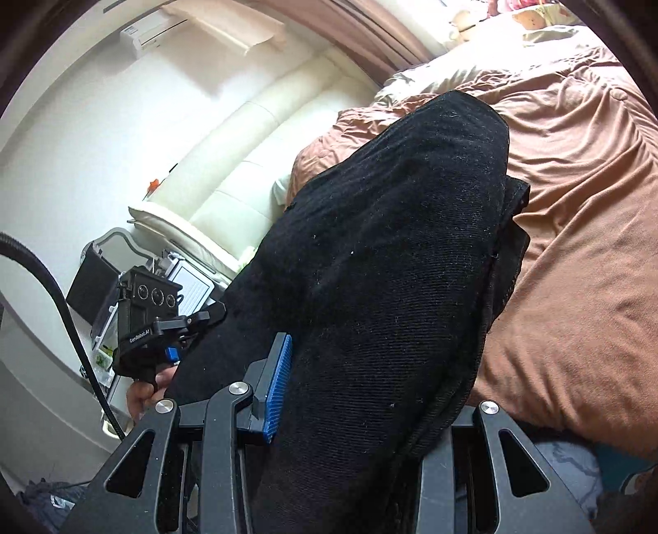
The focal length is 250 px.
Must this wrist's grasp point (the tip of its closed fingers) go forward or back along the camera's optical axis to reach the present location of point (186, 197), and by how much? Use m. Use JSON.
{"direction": "forward", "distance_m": 0.848}

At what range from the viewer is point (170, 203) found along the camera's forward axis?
3.108 ft

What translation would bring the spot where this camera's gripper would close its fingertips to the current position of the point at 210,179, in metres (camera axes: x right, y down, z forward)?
(-0.513, -0.492, 0.896)

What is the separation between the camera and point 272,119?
3.790ft

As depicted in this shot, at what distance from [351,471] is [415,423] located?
2.5cm

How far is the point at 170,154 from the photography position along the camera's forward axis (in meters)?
0.95

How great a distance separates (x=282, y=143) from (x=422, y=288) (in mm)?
1316

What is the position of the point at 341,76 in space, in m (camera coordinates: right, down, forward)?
(0.115, -1.397, 1.358)

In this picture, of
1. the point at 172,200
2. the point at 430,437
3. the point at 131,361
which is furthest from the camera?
the point at 172,200

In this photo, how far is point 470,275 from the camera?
0.07 metres

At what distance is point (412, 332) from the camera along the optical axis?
73 mm

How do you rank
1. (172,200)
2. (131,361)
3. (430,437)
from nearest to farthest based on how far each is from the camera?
1. (430,437)
2. (131,361)
3. (172,200)

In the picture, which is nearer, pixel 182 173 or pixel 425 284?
pixel 425 284

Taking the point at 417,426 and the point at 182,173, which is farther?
the point at 182,173

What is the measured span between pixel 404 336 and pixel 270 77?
1649mm

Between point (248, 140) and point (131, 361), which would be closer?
point (131, 361)

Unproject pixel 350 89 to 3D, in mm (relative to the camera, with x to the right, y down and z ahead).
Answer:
(175, -1275, 1374)

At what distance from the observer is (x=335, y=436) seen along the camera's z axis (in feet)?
0.23

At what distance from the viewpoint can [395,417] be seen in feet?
0.22

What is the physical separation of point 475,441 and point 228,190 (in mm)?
1183

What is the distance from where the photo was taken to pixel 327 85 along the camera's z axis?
1313 mm

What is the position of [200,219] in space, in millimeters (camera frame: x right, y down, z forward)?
(-524, -259, 991)

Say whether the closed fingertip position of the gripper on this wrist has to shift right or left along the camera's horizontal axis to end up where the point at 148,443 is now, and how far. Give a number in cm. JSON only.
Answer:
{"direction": "left", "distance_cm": 5.6}

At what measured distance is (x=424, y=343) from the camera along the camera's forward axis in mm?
70

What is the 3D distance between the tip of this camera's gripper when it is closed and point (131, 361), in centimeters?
19.8

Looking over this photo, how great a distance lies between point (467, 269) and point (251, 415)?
0.08 meters
